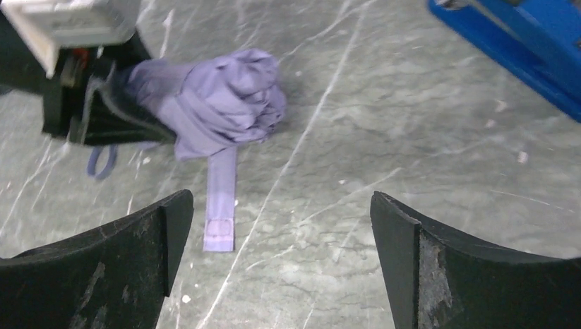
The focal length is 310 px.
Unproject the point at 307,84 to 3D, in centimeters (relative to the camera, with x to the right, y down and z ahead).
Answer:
(1.5, -7.3, 27.7)

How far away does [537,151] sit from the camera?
8.35 inches

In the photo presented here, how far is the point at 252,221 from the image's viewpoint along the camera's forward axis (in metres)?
0.27

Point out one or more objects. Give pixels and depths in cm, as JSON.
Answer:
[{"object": "umbrella", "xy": [213, 103], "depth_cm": 22.0}, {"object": "blue eraser", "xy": [531, 51], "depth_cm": 20.1}]

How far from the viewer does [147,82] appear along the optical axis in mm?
236

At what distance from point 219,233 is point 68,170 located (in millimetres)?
210

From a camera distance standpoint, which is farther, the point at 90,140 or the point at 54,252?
the point at 90,140

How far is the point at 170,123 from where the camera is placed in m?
0.25

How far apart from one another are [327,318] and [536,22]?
24.5 centimetres

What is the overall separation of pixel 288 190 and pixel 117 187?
18.8 centimetres

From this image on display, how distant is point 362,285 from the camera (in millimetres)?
230

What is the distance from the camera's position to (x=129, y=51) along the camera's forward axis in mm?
233

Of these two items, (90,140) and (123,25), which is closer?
(123,25)

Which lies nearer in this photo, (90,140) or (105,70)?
(105,70)

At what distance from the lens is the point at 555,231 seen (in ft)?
0.66

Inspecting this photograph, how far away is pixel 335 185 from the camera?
9.89 inches

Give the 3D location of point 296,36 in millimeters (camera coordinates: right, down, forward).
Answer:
(5, -122, 291)
